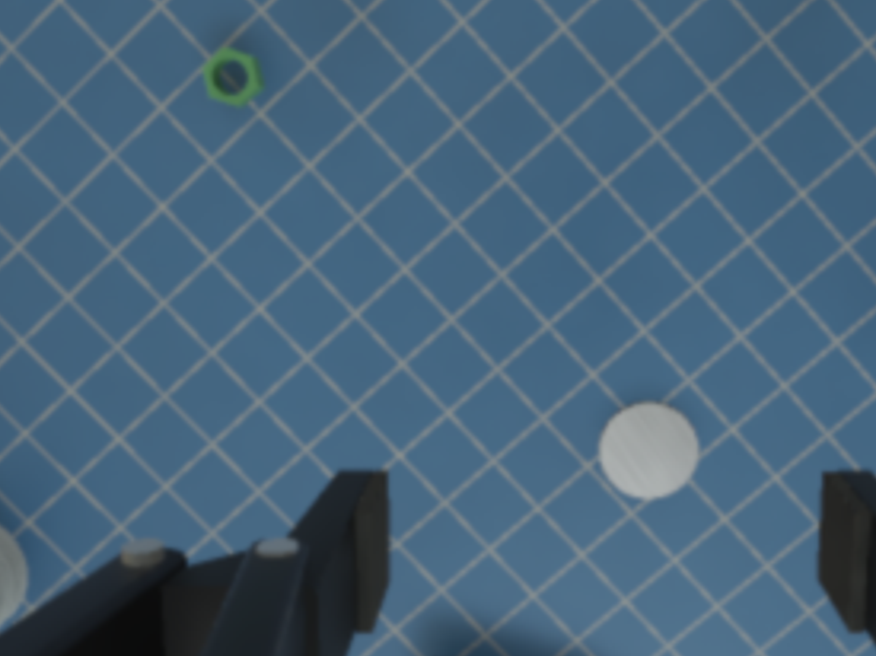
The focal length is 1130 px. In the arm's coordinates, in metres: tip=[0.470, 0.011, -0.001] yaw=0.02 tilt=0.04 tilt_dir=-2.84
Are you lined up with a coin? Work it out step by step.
Coin: pixel (648, 450)
Where the gripper would land: (600, 413)
Gap right in the picture ~ 0.010 m
Gap up in the picture ~ -0.007 m
Picture right, in the arm's axes = (cos(yaw), sin(yaw)) = (cos(0.02), sin(0.02)) = (1.000, 0.020)
Picture up, in the arm's axes = (-sin(yaw), cos(yaw)) = (-0.020, 1.000)
Move = gap right * picture right + gap up * picture up = 0.010 * (1.000, 0.020) + (-0.007) * (-0.020, 1.000) = (0.010, -0.007) m
Target = tip + move = (0.470, 0.011) + (0.010, -0.007) = (0.480, 0.004) m
Length of the move = sqrt(0.010**2 + (-0.007)**2) = 0.012 m
Lined up (within 0.02 m)? 0.012 < 0.02, so yes
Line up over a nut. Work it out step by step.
Nut: pixel (215, 78)
Where the gripper would land: (600, 413)
Gap right in the picture ~ -0.075 m
Gap up in the picture ~ 0.066 m
Picture right, in the arm's axes = (cos(yaw), sin(yaw)) = (cos(0.02), sin(0.02)) = (1.000, 0.020)
Picture up, in the arm's axes = (-sin(yaw), cos(yaw)) = (-0.020, 1.000)
Move = gap right * picture right + gap up * picture up = -0.075 * (1.000, 0.020) + 0.066 * (-0.020, 1.000) = (-0.076, 0.065) m
Target = tip + move = (0.470, 0.011) + (-0.076, 0.065) = (0.394, 0.076) m
Length of the move = sqrt((-0.076)**2 + 0.065**2) = 0.100 m
Lined up already (within 0.02 m)? 0.100 >= 0.02, so no
